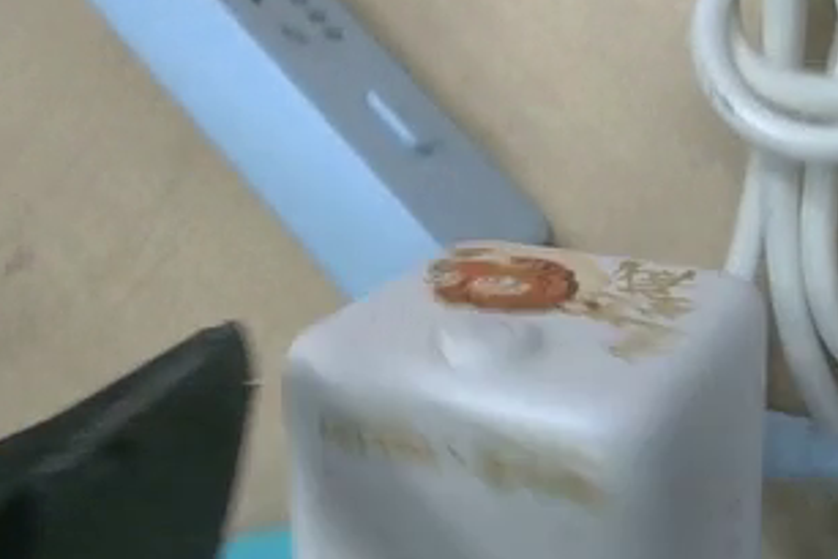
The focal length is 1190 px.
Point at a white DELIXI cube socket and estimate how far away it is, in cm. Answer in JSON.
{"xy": [528, 394], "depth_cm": 12.0}
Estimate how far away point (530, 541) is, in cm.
12.2
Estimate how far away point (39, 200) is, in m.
0.349
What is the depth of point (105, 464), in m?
0.102
